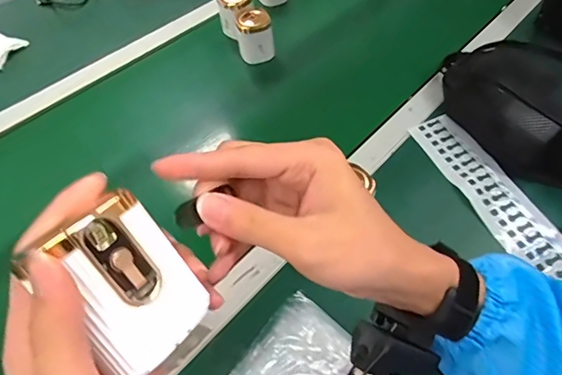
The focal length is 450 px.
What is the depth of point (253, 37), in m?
0.730
